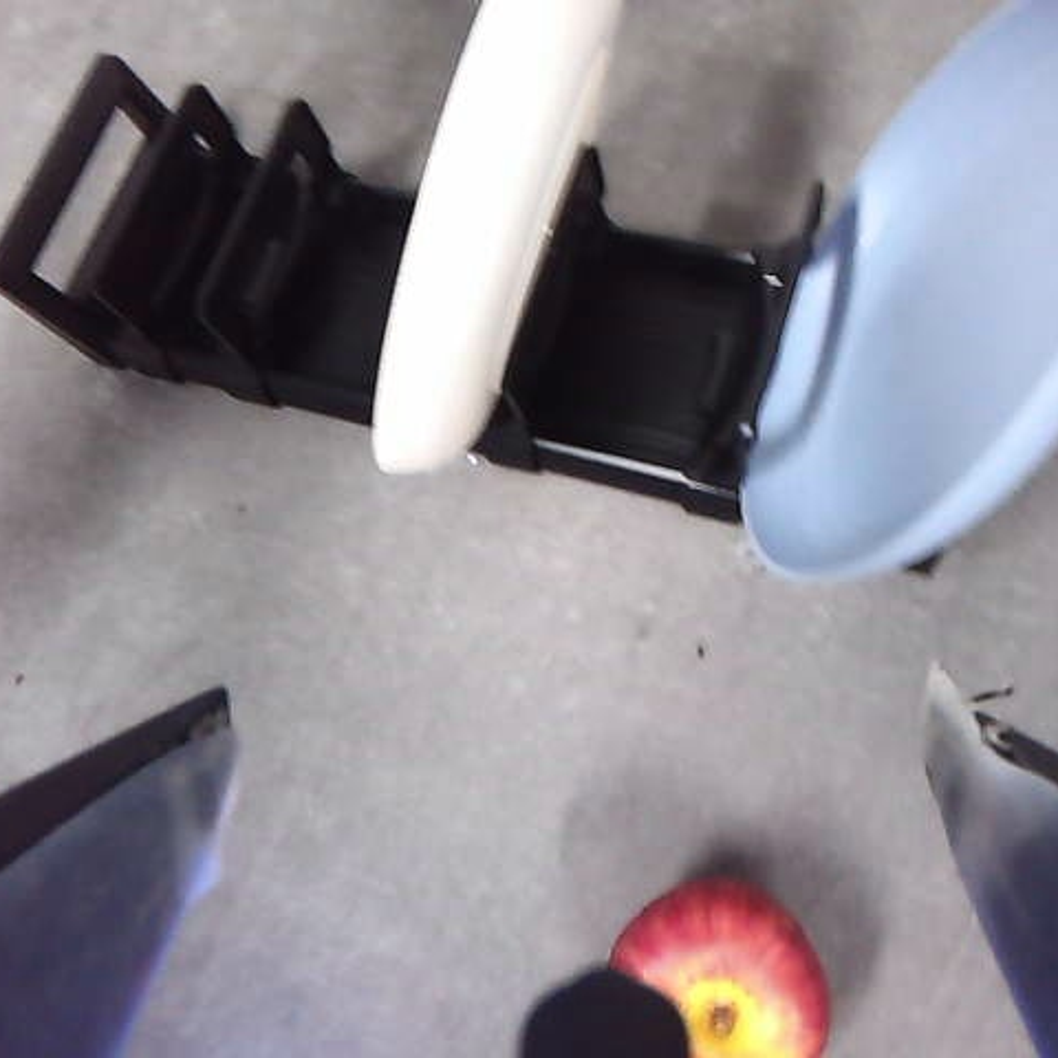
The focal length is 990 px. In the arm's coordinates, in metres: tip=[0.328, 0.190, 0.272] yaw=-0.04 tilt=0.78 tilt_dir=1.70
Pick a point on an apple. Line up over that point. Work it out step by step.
Apple: at (717, 946)
Spot straight below the gripper: (701, 857)
Error right in the image ≈ 0.007 m
Error up in the image ≈ -0.030 m
Image right, in the arm's axes = (cos(yaw), sin(yaw)) = (cos(-0.04), sin(-0.04)) = (0.999, -0.040)
Image up, in the arm's axes = (-sin(yaw), cos(yaw)) = (0.040, 0.999)
Move = error right × image right + error up × image up = 0.007 × (0.999, -0.040) + (-0.030) × (0.040, 0.999) = (0.006, -0.030) m
New position = tip + move = (0.328, 0.190) + (0.006, -0.030) = (0.334, 0.160) m
Distance to move = √(0.006² + (-0.030)²) = 0.031 m
Lined up before the move (within 0.02 m)? 0.031 ≥ 0.02, so no
